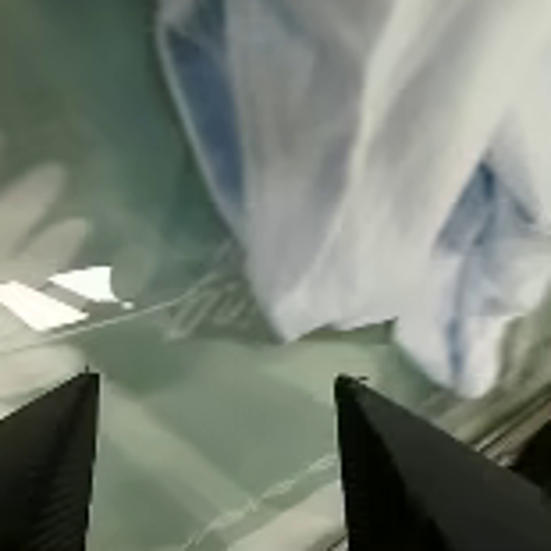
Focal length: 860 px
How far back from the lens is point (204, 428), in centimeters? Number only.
30.2
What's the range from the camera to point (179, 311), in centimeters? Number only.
26.3
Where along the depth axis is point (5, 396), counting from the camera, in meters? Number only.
0.220
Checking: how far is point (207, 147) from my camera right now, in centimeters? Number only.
24.1
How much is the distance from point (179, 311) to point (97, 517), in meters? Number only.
0.074
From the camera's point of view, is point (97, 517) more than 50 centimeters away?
No
